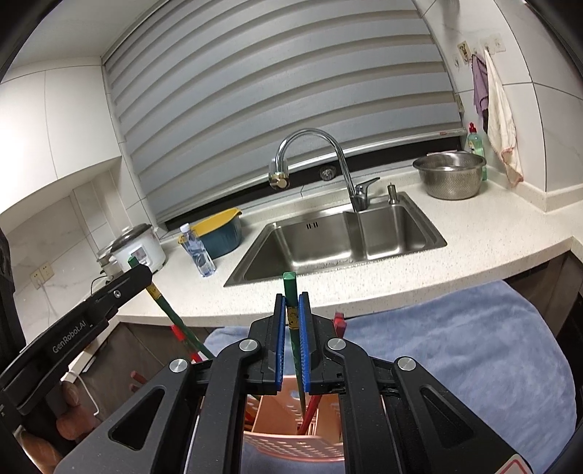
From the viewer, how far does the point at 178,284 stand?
728 millimetres

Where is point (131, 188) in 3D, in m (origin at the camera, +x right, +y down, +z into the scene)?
(-0.974, -0.341, 1.081)

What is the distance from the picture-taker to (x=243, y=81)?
760 millimetres

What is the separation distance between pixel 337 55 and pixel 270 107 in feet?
1.19

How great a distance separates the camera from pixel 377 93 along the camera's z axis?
0.70 metres

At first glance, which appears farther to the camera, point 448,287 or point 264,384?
point 448,287

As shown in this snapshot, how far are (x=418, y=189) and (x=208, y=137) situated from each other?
0.93 meters

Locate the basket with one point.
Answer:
[292,449]

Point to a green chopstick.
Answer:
[293,328]

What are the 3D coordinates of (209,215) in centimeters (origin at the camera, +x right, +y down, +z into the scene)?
(-44.3, -15.7, 114.1)

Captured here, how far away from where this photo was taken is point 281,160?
0.64 meters

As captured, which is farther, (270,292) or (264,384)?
(270,292)

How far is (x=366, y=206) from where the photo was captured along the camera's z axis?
2.551 feet

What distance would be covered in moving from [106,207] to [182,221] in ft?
1.84

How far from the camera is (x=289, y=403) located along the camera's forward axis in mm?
216

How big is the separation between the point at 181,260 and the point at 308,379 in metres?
1.02

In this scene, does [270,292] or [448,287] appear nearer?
[448,287]

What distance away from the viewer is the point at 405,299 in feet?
1.20

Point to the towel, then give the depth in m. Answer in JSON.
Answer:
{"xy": [474, 350], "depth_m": 0.229}

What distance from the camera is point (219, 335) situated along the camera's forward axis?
1.625ft

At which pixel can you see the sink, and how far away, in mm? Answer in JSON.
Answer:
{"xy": [328, 241], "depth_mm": 888}
